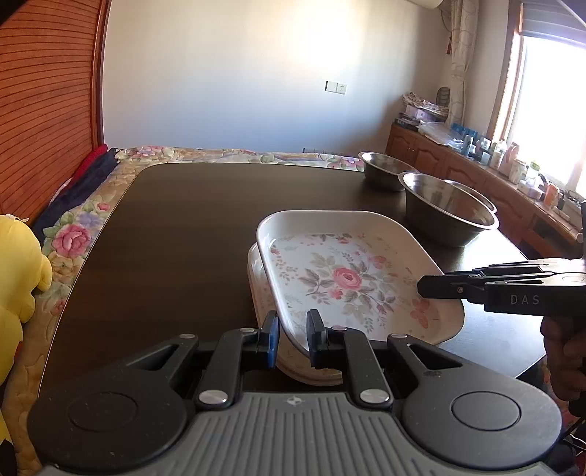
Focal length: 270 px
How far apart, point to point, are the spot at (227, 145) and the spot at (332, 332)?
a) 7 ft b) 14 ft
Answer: a) 7 ft
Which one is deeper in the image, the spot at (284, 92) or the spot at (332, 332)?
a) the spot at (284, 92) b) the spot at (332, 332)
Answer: a) the spot at (284, 92)
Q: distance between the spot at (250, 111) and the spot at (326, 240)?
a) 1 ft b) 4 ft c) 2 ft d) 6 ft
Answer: d) 6 ft
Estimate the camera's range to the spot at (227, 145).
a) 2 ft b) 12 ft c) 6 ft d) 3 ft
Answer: c) 6 ft
